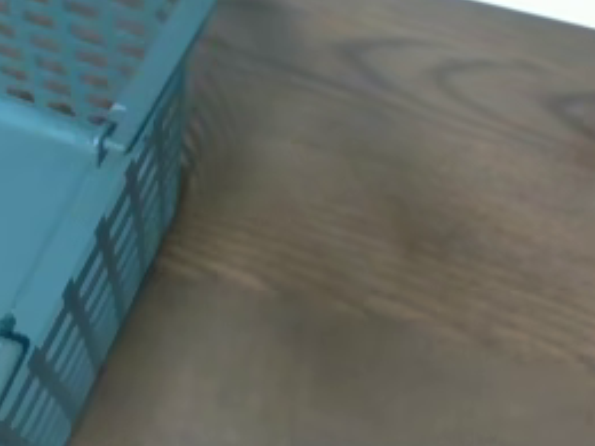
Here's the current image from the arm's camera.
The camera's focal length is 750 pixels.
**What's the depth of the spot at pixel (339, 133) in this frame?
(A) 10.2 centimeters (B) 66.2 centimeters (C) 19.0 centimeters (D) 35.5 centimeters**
B

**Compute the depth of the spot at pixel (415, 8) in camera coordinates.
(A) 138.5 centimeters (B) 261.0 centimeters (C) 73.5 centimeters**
C

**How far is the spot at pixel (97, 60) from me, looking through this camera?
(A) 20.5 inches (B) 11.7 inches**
A

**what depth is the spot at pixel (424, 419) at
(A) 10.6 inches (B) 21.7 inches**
B

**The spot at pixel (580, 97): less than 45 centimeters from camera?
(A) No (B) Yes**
A

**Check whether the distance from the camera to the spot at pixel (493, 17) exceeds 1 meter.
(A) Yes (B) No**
B

